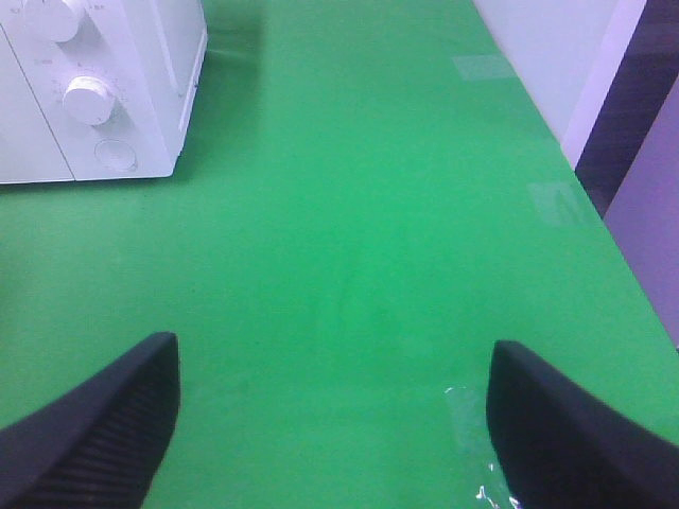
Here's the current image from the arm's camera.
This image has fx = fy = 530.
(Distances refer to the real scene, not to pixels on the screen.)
### Checking: how far is the spot at x=52, y=414 from the spot at x=69, y=158?
466 millimeters

### Depth reading at the spot at x=453, y=439?
361 millimeters

### i need the depth for the spot at x=442, y=316
426 millimeters

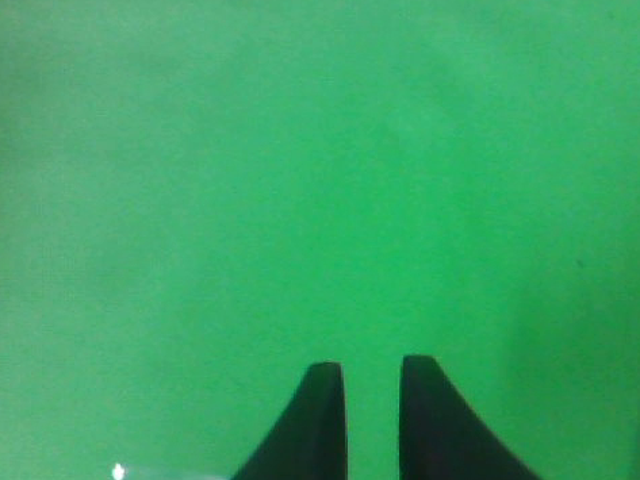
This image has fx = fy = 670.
### Checking: how far is the spot at x=564, y=122 from the spot at x=173, y=130?
156 millimeters

### Depth reading at the spot at x=399, y=194?
255 millimeters

### i need the depth for the spot at x=520, y=280
238 millimeters

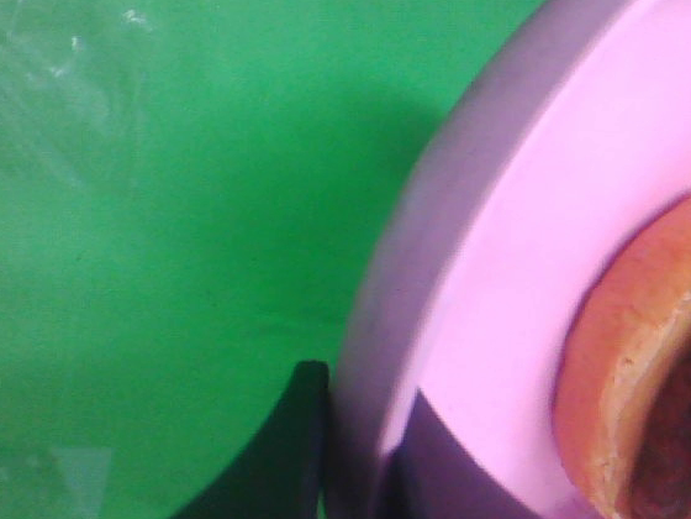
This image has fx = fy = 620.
### Checking: how far is the spot at x=397, y=281 from the spot at x=153, y=415?
175 millimeters

### Depth reading at the spot at x=397, y=281?
81 millimeters

### i need the depth for the spot at x=153, y=415
229 millimeters

